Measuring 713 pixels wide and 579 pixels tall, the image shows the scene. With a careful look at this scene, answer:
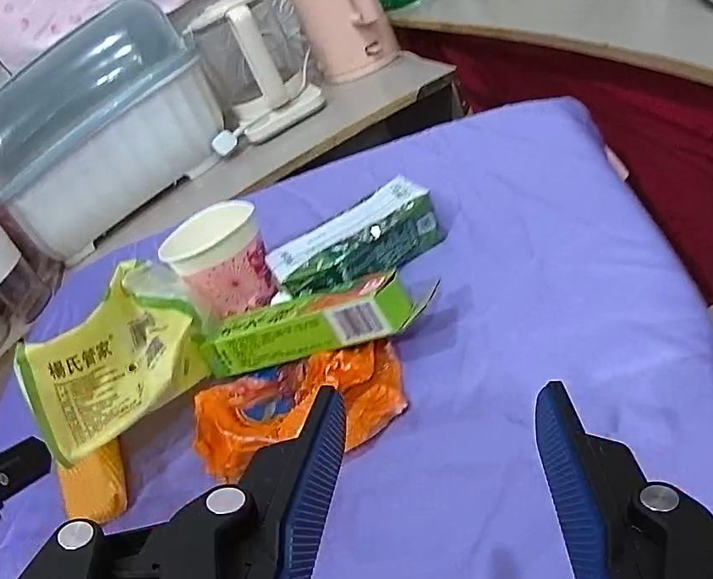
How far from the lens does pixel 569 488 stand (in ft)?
0.278

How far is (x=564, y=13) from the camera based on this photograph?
559 mm

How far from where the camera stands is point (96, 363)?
32.3 cm

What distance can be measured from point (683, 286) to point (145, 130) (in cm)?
71.6

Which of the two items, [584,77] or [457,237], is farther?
[584,77]

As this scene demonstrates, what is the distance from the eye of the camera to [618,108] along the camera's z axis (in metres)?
0.570

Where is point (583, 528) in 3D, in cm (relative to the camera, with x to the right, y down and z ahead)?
(3.6, 4.0, 7.4)

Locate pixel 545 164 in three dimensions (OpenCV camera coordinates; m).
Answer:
(0.152, -0.102, 0.397)

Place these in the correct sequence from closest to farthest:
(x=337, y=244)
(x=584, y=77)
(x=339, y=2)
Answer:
(x=337, y=244) → (x=584, y=77) → (x=339, y=2)

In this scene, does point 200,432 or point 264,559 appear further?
point 200,432

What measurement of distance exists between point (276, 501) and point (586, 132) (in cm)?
43.6

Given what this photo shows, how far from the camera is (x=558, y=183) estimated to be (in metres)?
0.373

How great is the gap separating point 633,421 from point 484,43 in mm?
663

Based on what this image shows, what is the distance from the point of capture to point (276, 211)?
51.5cm

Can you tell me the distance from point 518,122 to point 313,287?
0.861ft

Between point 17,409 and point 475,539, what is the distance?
501 millimetres

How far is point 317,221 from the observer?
0.471 m

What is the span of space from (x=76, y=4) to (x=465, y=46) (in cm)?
70.1

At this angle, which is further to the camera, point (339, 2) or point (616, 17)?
point (339, 2)

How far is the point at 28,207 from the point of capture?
0.686m

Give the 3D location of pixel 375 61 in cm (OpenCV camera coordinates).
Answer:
(2.2, -38.1, 82.3)

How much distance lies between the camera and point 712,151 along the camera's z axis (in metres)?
0.460

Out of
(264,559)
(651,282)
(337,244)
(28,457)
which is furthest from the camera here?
(337,244)
